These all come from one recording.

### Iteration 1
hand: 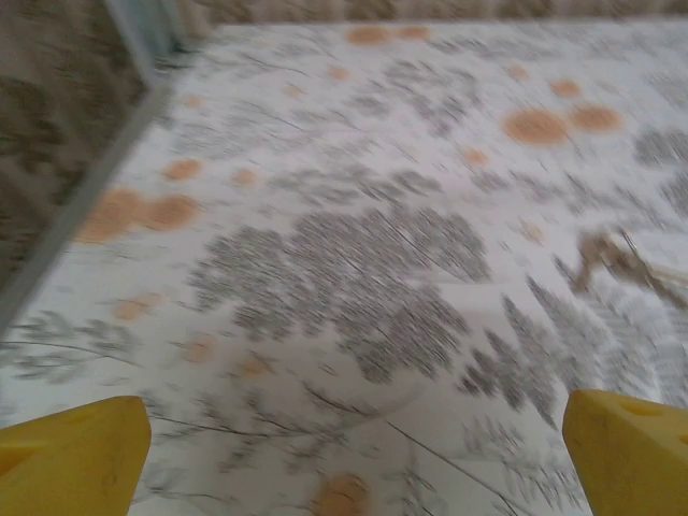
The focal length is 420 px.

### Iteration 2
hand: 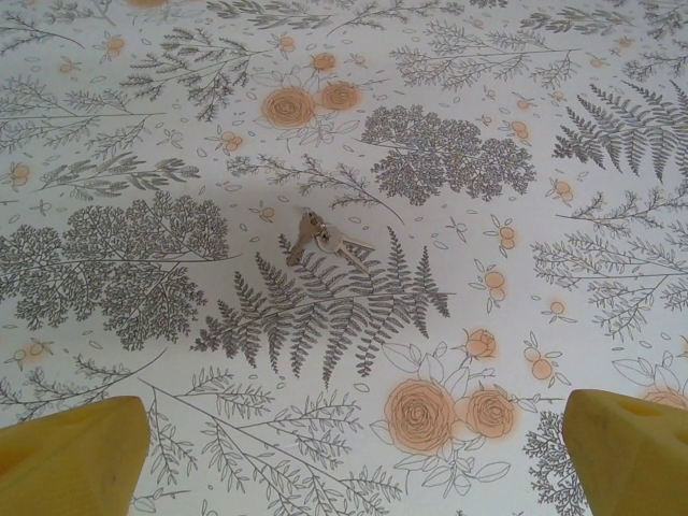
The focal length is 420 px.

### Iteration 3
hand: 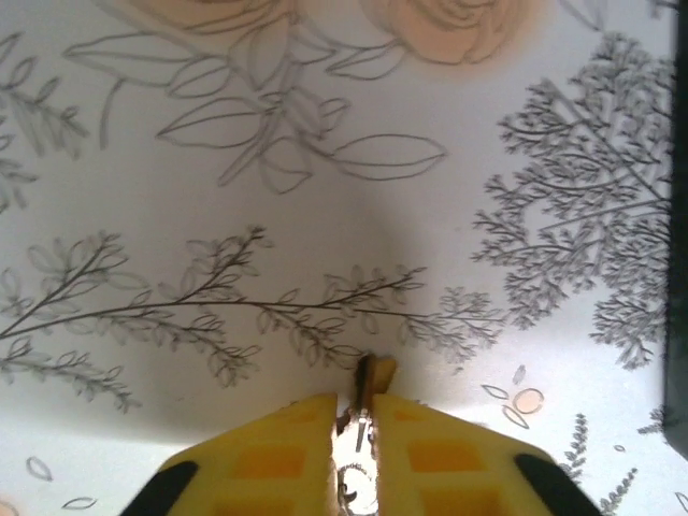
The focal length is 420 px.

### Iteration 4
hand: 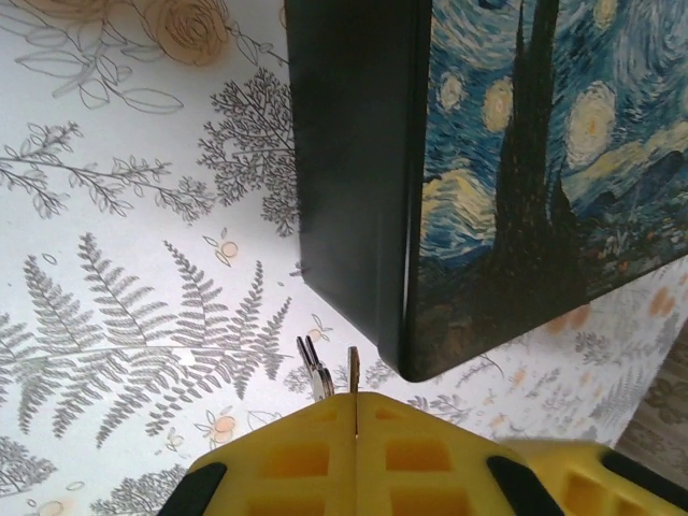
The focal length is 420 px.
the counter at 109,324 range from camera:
17.5 cm
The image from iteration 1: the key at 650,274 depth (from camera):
20.4 cm
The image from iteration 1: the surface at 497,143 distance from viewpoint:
27.2 cm
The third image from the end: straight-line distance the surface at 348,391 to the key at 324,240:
9.7 cm
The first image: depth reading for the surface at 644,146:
26.0 cm
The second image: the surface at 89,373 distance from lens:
23.9 cm
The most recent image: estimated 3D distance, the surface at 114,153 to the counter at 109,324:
7.1 cm
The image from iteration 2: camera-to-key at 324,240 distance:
27.7 cm
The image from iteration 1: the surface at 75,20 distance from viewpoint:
34.3 cm
